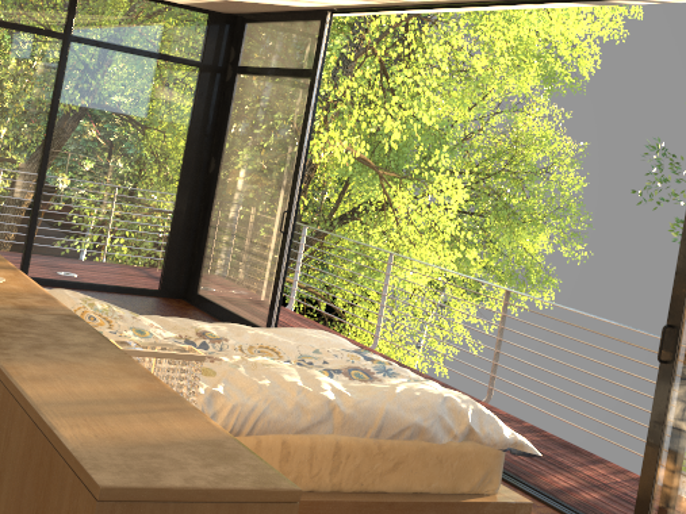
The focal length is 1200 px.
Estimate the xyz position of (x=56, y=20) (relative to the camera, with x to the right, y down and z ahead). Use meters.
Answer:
(-2.29, -1.89, 9.64)

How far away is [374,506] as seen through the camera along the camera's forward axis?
442 cm

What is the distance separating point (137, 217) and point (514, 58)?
9.44 m

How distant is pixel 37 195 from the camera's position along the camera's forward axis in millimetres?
9796

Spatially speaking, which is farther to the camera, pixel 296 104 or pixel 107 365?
pixel 296 104

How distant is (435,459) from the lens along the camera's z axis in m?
4.61

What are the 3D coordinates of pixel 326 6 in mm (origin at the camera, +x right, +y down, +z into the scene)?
(-114, -1733, 8177)

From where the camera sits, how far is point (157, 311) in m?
9.60

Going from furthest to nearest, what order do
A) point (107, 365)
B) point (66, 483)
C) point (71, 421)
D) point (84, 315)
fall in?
1. point (84, 315)
2. point (107, 365)
3. point (71, 421)
4. point (66, 483)

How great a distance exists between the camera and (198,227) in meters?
10.4

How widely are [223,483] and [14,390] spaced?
579mm

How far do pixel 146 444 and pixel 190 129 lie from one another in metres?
8.49

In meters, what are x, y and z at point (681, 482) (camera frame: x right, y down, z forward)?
(1.41, 0.94, 5.01)

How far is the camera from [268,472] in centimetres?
191

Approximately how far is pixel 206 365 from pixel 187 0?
4426 millimetres

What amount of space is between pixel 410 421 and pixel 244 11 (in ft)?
19.2

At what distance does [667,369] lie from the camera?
5.13m

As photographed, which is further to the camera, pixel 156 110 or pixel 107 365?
pixel 156 110

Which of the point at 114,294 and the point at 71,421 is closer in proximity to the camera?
the point at 71,421

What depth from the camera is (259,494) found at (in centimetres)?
182

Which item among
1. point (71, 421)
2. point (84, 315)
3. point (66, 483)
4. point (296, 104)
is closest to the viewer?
point (66, 483)

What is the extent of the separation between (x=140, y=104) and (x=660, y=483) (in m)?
6.21

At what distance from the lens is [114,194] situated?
10.1 metres
